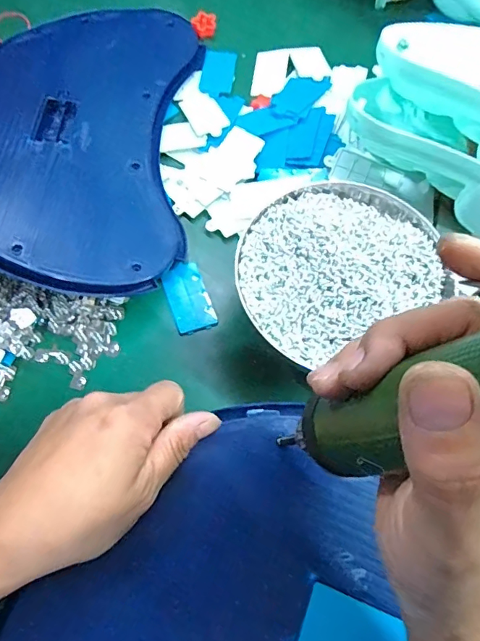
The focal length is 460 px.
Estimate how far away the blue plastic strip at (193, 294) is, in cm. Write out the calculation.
Edges: (176, 263), (199, 331)
Physical size ≈ 5.9 cm
Size in pixels = sqrt((199 - 176)^2 + (331 - 263)^2) = 72 px
Distance = focal length * physical size / size in pixels = 460 * 5.9 / 72 = 37.7 cm
